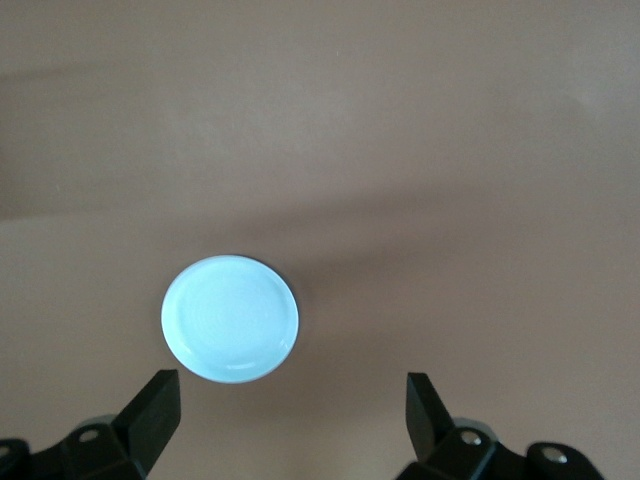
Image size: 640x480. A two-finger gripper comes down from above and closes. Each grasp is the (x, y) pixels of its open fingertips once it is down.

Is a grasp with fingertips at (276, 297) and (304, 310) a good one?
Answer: No

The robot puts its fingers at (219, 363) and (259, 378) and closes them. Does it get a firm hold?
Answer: No

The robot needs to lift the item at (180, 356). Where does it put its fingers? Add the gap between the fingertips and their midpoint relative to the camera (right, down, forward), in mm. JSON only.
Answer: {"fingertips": [[271, 335], [301, 346]], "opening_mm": 45, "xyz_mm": [-52, 142, 555]}

